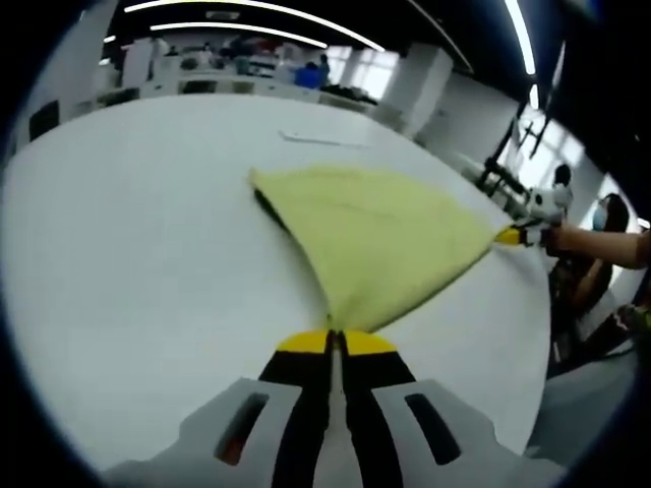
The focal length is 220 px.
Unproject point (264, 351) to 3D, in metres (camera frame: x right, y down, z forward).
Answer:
(-0.039, 0.063, 0.105)

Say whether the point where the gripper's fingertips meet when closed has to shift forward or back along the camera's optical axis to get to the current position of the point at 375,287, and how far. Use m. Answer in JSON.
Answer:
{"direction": "forward", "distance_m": 0.028}

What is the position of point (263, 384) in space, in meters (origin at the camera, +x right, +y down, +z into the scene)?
(-0.024, 0.050, 0.059)

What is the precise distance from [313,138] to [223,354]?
16.45 inches

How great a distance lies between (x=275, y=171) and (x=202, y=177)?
0.301 ft

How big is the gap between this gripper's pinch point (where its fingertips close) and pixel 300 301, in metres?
0.025

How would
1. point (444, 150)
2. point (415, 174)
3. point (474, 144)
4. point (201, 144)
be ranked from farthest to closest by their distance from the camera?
1. point (444, 150)
2. point (474, 144)
3. point (415, 174)
4. point (201, 144)

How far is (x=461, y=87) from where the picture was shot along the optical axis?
10.625 ft

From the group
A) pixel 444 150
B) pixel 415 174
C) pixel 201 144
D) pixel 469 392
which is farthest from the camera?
pixel 444 150

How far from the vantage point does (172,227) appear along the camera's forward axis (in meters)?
0.141

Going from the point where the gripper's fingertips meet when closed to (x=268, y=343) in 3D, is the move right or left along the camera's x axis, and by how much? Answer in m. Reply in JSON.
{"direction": "left", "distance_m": 0.035}

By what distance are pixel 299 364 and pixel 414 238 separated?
0.190 metres

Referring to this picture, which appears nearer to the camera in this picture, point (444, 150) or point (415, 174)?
point (415, 174)

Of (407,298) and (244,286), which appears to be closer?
(244,286)

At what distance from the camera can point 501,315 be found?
18.9 centimetres

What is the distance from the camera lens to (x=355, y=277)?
0.499 feet

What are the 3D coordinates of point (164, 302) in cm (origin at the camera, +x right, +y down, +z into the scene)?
(-10.5, 3.9, 9.9)

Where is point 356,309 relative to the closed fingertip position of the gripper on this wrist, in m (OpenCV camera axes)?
(0.017, -0.005, 0.009)

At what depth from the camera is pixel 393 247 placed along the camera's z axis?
7.83 inches

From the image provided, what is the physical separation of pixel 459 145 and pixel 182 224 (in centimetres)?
485.9

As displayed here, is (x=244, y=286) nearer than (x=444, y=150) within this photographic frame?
Yes

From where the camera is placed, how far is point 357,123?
77.1 centimetres

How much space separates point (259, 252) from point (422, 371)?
147mm

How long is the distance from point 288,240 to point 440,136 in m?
4.923

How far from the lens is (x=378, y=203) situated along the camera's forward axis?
0.858 feet

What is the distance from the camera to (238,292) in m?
0.126

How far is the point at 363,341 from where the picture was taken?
95mm
